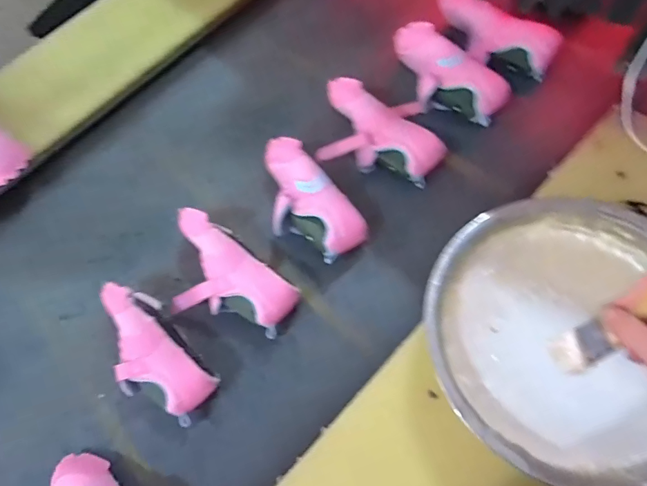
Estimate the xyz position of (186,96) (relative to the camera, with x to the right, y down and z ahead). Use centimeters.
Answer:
(-30.2, -32.1, 99.3)

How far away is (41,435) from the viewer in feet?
2.296

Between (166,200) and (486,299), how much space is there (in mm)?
609

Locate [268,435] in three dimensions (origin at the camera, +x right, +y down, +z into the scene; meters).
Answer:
(-0.078, 0.272, 0.630)

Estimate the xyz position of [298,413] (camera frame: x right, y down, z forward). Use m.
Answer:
(-0.035, 0.242, 0.636)

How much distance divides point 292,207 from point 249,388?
0.285 m

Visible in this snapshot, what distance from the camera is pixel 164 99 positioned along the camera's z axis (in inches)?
39.28

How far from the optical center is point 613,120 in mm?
733

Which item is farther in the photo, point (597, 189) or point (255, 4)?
point (255, 4)

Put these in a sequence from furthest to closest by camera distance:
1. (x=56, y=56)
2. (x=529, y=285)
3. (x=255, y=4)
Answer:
(x=255, y=4) → (x=56, y=56) → (x=529, y=285)

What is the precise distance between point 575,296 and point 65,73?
1055 millimetres

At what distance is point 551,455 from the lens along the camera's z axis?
50.2 centimetres

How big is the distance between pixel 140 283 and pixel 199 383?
9.38 inches

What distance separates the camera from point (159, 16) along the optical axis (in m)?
1.029

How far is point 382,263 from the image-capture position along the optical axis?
2.359 feet

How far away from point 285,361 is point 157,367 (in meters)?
0.183

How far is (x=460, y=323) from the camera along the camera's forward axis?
0.574 m

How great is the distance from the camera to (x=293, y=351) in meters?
0.678

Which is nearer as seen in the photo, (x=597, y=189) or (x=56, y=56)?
(x=597, y=189)

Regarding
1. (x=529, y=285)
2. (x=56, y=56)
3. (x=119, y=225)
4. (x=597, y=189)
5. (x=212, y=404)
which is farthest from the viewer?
(x=56, y=56)

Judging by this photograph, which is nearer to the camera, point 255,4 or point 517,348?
point 517,348

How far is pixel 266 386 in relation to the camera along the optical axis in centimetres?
65.7

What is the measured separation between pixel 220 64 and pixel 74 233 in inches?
19.33
